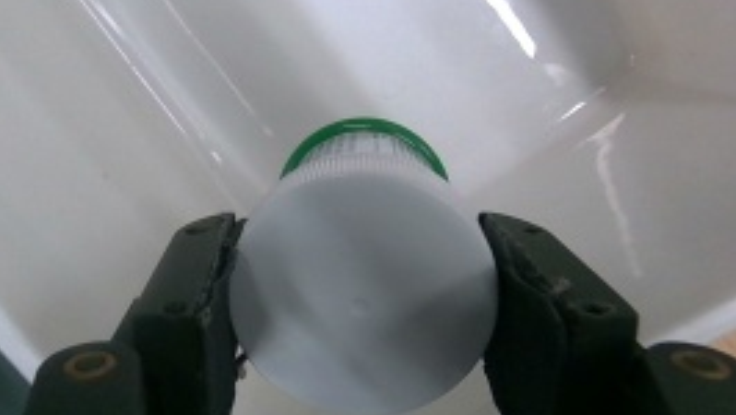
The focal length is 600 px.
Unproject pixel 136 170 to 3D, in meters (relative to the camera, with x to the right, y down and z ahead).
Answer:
(-0.078, -0.013, 0.195)

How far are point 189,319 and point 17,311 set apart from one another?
3.00 inches

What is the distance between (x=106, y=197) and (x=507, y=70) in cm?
14.2

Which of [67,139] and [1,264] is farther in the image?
[67,139]

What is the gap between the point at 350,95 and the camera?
8.78 inches

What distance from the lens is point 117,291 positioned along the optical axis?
153 millimetres

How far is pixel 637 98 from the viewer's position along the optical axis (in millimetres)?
208

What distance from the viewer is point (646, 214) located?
0.152m

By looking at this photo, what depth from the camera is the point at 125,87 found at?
21.7 cm

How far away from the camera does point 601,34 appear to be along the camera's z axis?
216 millimetres

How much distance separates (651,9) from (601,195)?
0.231 feet

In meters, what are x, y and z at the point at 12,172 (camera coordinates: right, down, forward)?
(-0.089, -0.009, 0.142)

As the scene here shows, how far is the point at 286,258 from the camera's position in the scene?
0.253ft

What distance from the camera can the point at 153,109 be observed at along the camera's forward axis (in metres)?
0.222

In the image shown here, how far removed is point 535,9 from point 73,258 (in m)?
0.168

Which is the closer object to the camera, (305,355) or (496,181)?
(305,355)

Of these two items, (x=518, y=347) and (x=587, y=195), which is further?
(x=587, y=195)
